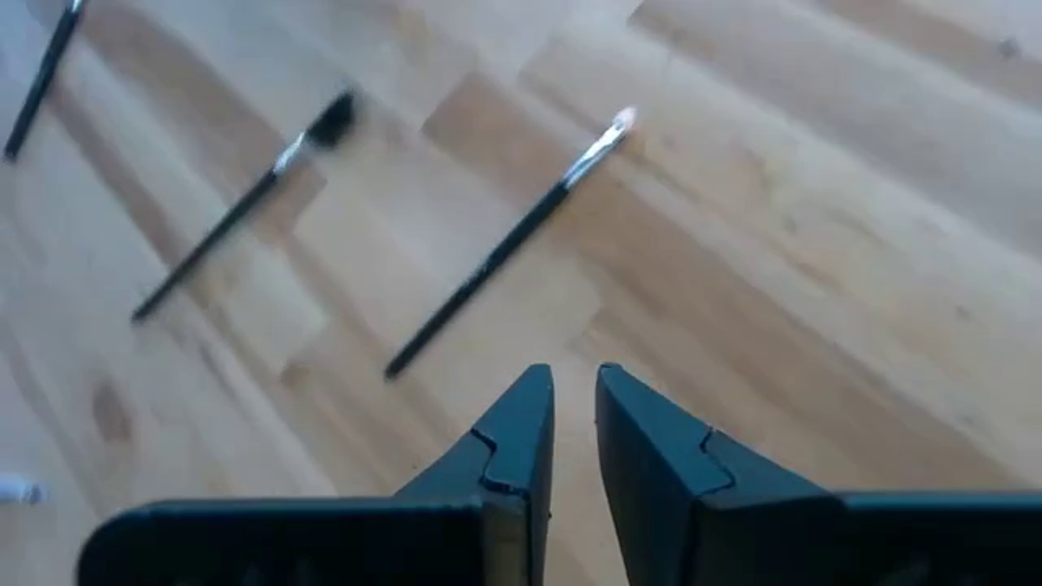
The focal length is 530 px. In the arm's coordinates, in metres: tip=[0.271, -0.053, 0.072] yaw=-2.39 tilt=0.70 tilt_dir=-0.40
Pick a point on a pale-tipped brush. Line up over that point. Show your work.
Pale-tipped brush: pixel (507, 244)
Where the gripper would land: (637, 408)
Error right in the image ≈ -0.047 m
Error up in the image ≈ 0.065 m
Image right, in the arm's axes = (cos(yaw), sin(yaw)) = (cos(-2.39), sin(-2.39)) = (-0.731, -0.683)
Image up, in the arm's axes = (-sin(yaw), cos(yaw)) = (0.683, -0.731)
Move = error right × image right + error up × image up = -0.047 × (-0.731, -0.683) + 0.065 × (0.683, -0.731) = (0.079, -0.015) m
New position = tip + move = (0.271, -0.053) + (0.079, -0.015) = (0.350, -0.068) m
Distance to move = √(0.079² + (-0.015)²) = 0.080 m
Lined up before the move (within 0.02 m)? 0.080 ≥ 0.02, so no
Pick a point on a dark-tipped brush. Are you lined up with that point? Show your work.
Dark-tipped brush: pixel (246, 202)
Where the gripper would land: (637, 408)
Error right in the image ≈ -0.180 m
Error up in the image ≈ 0.099 m
Image right, in the arm's axes = (cos(yaw), sin(yaw)) = (cos(-2.39), sin(-2.39)) = (-0.731, -0.683)
Image up, in the arm's axes = (-sin(yaw), cos(yaw)) = (0.683, -0.731)
Move = error right × image right + error up × image up = -0.180 × (-0.731, -0.683) + 0.099 × (0.683, -0.731) = (0.199, 0.051) m
New position = tip + move = (0.271, -0.053) + (0.199, 0.051) = (0.470, -0.002) m
Distance to move = √(0.199² + 0.051²) = 0.205 m
Lined up (within 0.02 m)? 0.205 ≥ 0.02, so no
